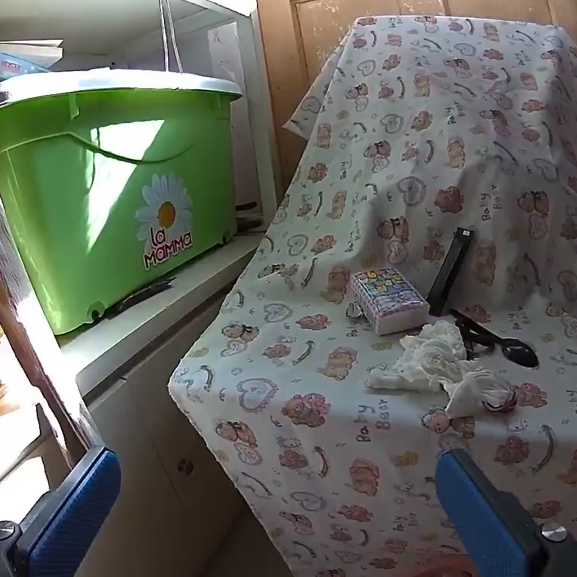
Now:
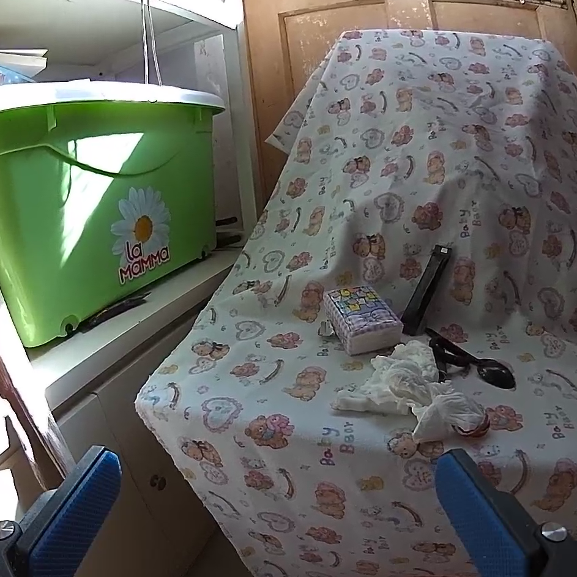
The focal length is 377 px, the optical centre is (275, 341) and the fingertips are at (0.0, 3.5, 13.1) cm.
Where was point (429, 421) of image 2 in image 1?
[461, 397]
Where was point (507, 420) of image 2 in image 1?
[532, 396]
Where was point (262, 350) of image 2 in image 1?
[292, 331]
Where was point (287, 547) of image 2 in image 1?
[317, 526]
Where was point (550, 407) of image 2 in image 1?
[573, 385]
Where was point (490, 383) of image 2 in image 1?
[514, 362]
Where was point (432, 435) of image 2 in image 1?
[464, 411]
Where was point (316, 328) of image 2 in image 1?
[344, 309]
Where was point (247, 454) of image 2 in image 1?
[283, 433]
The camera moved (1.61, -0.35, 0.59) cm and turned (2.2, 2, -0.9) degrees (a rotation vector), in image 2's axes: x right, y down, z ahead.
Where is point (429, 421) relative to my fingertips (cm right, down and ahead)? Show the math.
In image 1: (461, 397)
Lens distortion: too large to triangulate
Depth ≈ 22.1 cm
Right of the camera ≈ 9.8 cm
Down from the camera ≈ 5.1 cm
Offset = (right, down, depth) - fingertips = (9.8, 5.1, 22.1) - (0.0, 3.5, 13.1) = (9.8, 1.6, 9.0) cm
Is that point where the fingertips would close? no
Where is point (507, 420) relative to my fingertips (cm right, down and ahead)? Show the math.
In image 1: (532, 396)
Lens distortion: too large to triangulate
Depth ≈ 22.9 cm
Right of the camera ≈ 16.6 cm
Down from the camera ≈ 5.7 cm
Offset = (right, down, depth) - fingertips = (16.6, 5.7, 22.9) - (0.0, 3.5, 13.1) = (16.6, 2.2, 9.8) cm
Is that point where the fingertips would close? no
